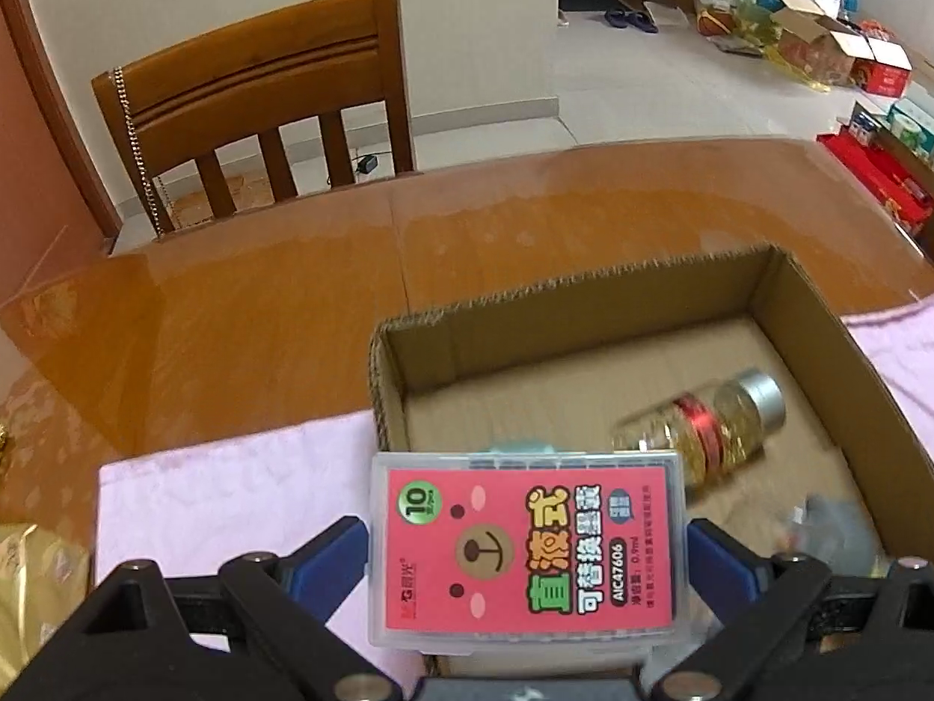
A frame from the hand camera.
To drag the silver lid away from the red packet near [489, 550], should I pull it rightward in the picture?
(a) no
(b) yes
(b)
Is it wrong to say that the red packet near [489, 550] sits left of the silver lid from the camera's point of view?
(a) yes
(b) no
(b)
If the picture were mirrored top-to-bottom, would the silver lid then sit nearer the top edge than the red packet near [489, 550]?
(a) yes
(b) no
(b)
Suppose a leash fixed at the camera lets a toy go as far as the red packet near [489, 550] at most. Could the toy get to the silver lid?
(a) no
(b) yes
(a)
